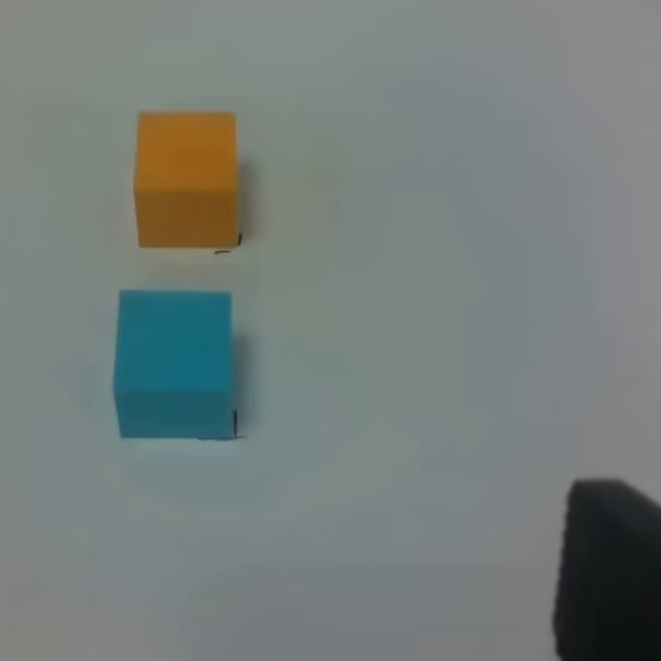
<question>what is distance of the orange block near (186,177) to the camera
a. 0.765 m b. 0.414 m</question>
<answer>b</answer>
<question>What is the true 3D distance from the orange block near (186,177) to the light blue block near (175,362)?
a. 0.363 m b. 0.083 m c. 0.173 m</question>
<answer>b</answer>
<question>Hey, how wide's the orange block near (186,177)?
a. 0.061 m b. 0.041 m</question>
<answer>b</answer>
